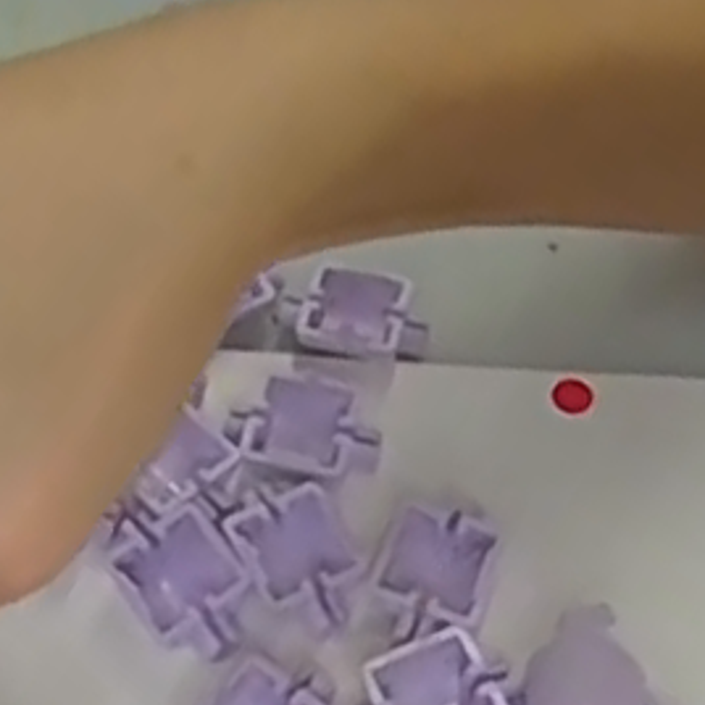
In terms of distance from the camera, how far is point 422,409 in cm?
29.4

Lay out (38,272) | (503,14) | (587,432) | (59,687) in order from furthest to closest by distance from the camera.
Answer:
(587,432)
(59,687)
(503,14)
(38,272)

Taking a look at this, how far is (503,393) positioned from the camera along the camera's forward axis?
0.296m

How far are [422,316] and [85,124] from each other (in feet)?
0.447

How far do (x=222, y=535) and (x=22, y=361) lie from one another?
11.1 cm

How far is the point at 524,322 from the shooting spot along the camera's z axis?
0.299 metres

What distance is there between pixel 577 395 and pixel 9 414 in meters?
0.155

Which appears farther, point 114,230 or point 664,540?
point 664,540

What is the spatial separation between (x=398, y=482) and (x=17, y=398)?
0.134 metres

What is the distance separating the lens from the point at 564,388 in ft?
0.970

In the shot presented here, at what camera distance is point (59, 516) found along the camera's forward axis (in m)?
0.166

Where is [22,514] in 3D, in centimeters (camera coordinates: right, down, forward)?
(-3.6, 1.8, 16.4)

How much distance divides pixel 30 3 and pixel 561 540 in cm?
18.3

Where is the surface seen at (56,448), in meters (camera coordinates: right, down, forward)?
(-0.033, 0.011, 0.164)

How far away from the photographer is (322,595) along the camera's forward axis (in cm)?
26.4

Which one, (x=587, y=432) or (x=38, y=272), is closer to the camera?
(x=38, y=272)

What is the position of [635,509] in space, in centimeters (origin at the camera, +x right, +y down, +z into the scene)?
(5.2, 2.9, 28.4)

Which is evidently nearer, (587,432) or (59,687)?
(59,687)

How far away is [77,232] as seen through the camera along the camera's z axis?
163mm

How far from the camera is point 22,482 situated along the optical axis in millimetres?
163

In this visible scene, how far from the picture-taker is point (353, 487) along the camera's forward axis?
28.6cm

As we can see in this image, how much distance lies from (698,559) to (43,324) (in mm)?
158

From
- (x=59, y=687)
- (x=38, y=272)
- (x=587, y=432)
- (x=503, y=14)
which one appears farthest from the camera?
(x=587, y=432)
